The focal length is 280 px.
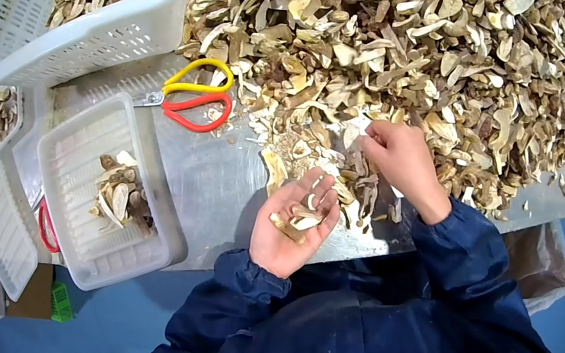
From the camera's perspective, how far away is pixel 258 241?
324 mm

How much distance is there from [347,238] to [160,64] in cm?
39.9

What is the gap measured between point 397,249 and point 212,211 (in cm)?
28.9

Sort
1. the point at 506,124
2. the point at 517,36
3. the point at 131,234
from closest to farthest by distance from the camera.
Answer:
the point at 517,36, the point at 506,124, the point at 131,234

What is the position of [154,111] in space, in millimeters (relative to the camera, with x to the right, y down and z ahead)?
(-198, -100, 390)

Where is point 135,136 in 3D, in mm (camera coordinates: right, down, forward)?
(-213, -59, 361)

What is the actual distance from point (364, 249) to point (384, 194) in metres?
0.089

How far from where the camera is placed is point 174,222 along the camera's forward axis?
391mm

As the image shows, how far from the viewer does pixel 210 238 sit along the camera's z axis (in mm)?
392

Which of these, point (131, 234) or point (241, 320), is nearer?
point (241, 320)

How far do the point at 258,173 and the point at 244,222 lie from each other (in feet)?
0.234

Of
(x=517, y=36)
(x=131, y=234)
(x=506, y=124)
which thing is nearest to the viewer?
(x=517, y=36)

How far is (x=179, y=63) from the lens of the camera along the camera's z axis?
39.2cm

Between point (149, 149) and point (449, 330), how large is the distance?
454 millimetres

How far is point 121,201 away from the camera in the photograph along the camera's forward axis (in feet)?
1.150

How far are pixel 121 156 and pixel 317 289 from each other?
362 mm

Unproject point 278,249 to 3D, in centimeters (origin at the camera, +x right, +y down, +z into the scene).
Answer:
(-0.6, 8.6, 32.3)

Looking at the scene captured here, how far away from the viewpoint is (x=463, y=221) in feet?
0.890

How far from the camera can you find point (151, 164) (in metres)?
0.390

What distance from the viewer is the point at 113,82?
38.7cm

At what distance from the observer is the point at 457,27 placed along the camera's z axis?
26.0 cm

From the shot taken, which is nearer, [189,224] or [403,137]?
[403,137]
